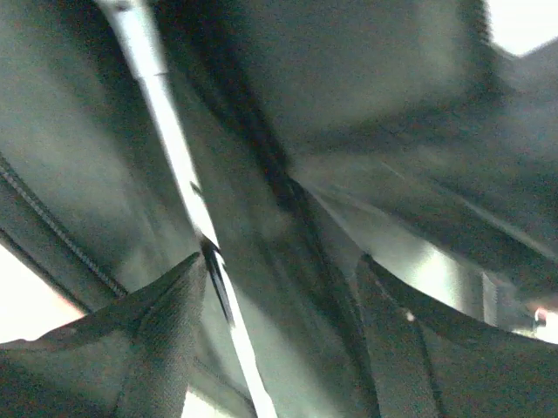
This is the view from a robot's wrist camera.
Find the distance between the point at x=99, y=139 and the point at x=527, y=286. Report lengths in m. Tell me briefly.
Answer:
Close to 0.162 m.
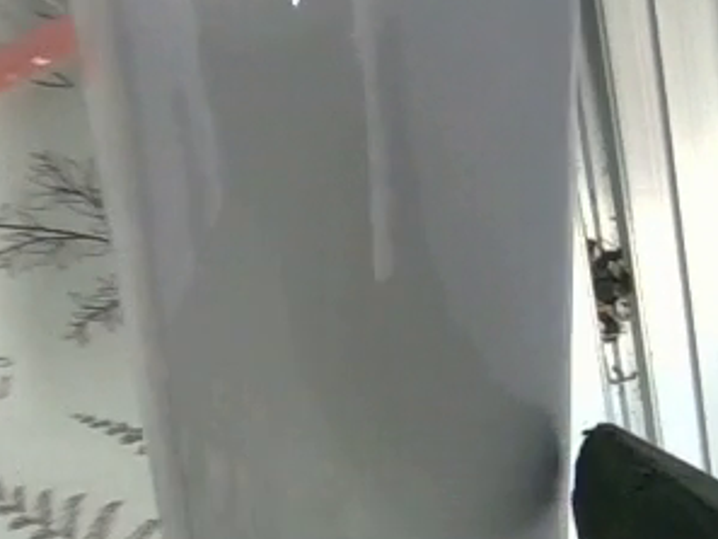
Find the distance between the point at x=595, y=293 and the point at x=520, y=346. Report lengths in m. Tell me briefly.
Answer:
Close to 0.080 m.
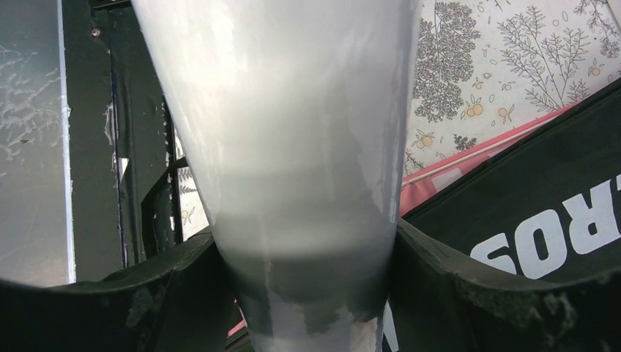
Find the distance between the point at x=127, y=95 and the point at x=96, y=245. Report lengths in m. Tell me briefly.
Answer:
Close to 0.173 m.
